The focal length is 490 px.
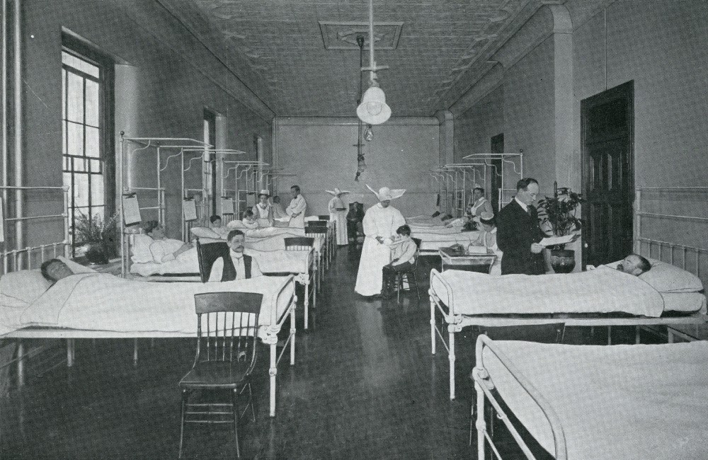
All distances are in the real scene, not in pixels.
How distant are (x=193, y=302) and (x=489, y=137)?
9.43 metres

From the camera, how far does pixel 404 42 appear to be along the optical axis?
26.9 feet

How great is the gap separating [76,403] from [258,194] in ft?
31.2

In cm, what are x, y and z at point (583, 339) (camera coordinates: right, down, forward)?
(234, 112, 497)

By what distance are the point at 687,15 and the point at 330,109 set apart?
11.0 m

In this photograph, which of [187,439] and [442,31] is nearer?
[187,439]

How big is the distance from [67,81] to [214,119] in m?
4.95

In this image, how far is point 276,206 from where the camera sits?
1362 cm

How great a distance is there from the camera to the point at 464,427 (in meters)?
3.10

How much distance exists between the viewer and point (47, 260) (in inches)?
157

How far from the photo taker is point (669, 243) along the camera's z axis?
4438 millimetres

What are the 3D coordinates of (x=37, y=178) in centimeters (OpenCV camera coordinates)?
(-272, -44, 417)

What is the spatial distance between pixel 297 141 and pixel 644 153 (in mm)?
12043

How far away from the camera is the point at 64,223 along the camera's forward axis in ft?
14.8

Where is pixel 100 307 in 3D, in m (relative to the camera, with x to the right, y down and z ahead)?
(-1.83, 0.56, 3.51)

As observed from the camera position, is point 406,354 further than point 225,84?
No

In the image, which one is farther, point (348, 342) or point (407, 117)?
point (407, 117)

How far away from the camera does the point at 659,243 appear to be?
4562 mm

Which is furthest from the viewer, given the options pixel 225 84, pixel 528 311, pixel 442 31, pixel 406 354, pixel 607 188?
pixel 225 84

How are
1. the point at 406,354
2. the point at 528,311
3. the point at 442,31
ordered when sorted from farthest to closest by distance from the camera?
the point at 442,31, the point at 406,354, the point at 528,311

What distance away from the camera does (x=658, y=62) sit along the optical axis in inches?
193

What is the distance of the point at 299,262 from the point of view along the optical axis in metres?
5.39

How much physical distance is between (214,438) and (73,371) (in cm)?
182
